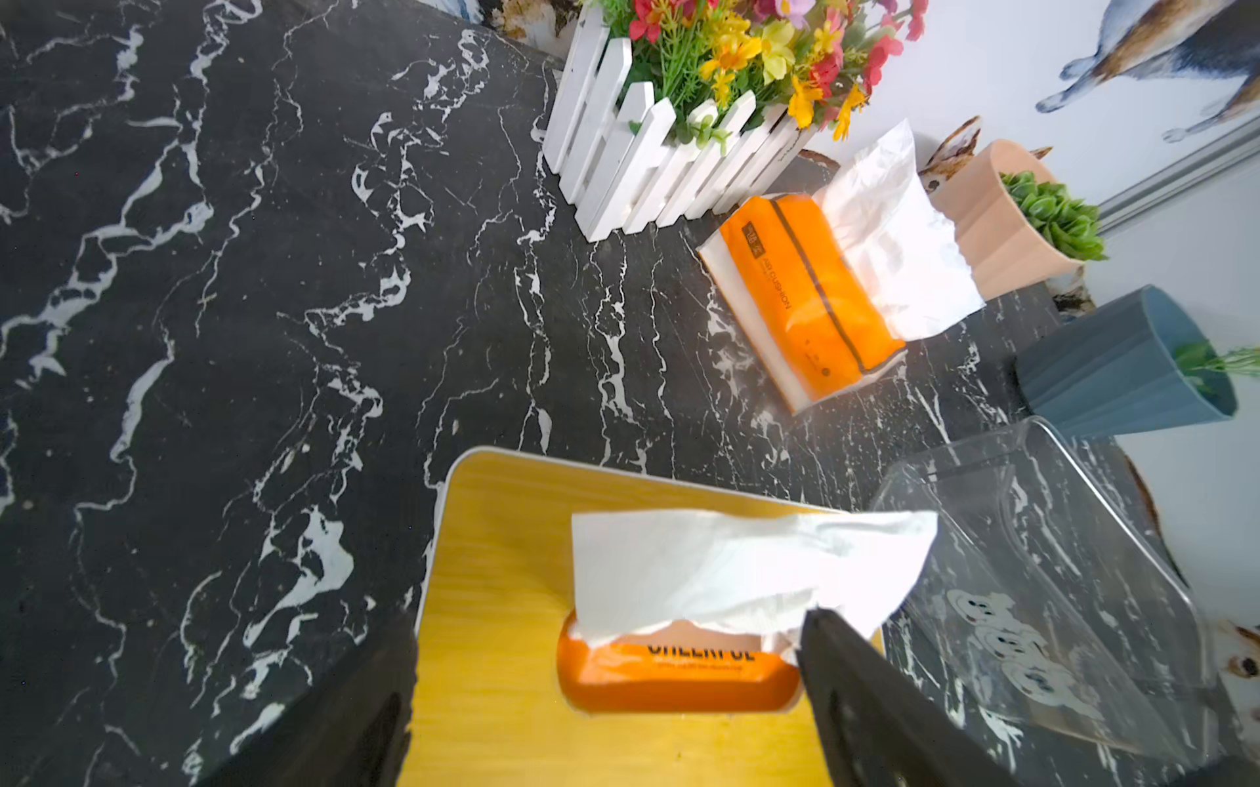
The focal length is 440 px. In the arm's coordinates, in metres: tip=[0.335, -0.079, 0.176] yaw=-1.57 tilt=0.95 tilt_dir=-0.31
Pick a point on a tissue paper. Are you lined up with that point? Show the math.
Tissue paper: pixel (640, 585)
Where the gripper would land if lowered vertically: (535, 618)
Offset right in the picture ≈ 0.021 m
Offset up in the picture ≈ 0.009 m
Picture right, in the arm's axes = (cos(yaw), sin(yaw)) = (cos(-1.57), sin(-1.57)) = (0.001, -1.000)
Picture up, in the arm's axes = (-sin(yaw), cos(yaw)) = (1.000, 0.001)
Move = offset right · picture right + offset up · picture up = 0.021 · (0.001, -1.000) + 0.009 · (1.000, 0.001) = (0.009, -0.021) m
New position = tip + move = (0.335, -0.079) + (0.009, -0.021) = (0.344, -0.100) m
Length of the move = √(0.009² + (-0.021)²) = 0.023 m
Lined up (within 0.02 m)? 0.023 ≥ 0.02, so no
